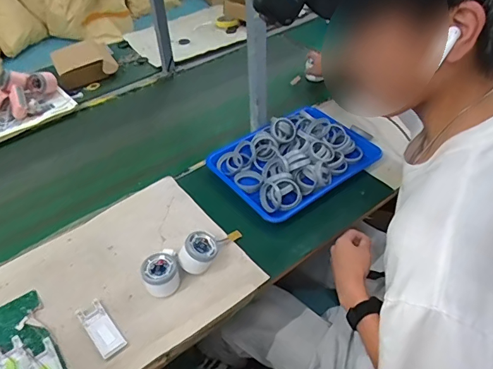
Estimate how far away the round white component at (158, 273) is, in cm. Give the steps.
Edge pixels: (162, 250), (162, 298)
Actual size ≈ 8.2 cm
Size in the image = 298 − 250 = 48 px
Focal length ≈ 420 px
Distance from the camera = focal length × actual size ÷ size in the image = 420 × 8.2 ÷ 48 = 71.7 cm
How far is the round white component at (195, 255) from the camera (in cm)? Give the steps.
Edge pixels: (210, 233), (186, 272)
Actual size ≈ 7.9 cm
Size in the image = √((210 − 186)² + (272 − 233)²) = 46 px
Distance from the camera = focal length × actual size ÷ size in the image = 420 × 7.9 ÷ 46 = 72.1 cm
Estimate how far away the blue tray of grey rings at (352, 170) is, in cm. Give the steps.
Edge pixels: (206, 166), (381, 152)
Actual size ≈ 39.5 cm
Size in the image = √((381 − 206)² + (166 − 152)²) = 176 px
Distance from the camera = focal length × actual size ÷ size in the image = 420 × 39.5 ÷ 176 = 94.3 cm
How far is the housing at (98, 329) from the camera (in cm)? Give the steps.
Edge pixels: (86, 307), (117, 352)
Actual size ≈ 8.6 cm
Size in the image = √((117 − 86)² + (352 − 307)²) = 55 px
Distance from the camera = focal length × actual size ÷ size in the image = 420 × 8.6 ÷ 55 = 65.7 cm
